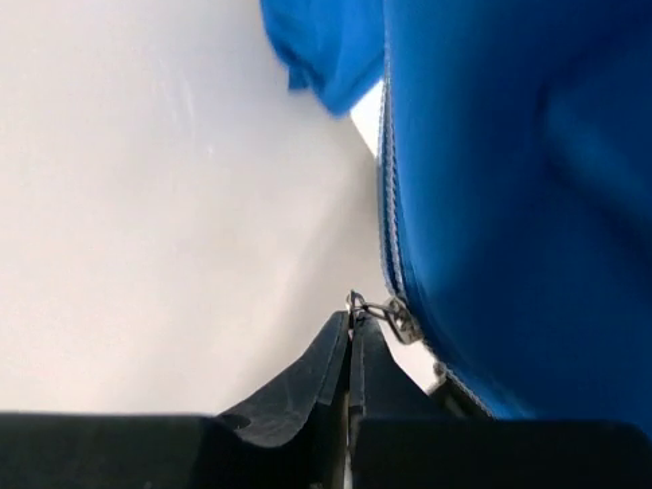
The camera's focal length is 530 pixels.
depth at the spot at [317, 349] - 10.9 cm
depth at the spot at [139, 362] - 67.1 cm
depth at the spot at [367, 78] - 49.3 cm
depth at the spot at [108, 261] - 63.4 cm
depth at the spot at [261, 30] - 62.8 cm
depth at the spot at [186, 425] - 3.4 cm
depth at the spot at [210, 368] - 70.2 cm
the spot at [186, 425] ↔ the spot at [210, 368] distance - 69.9 cm
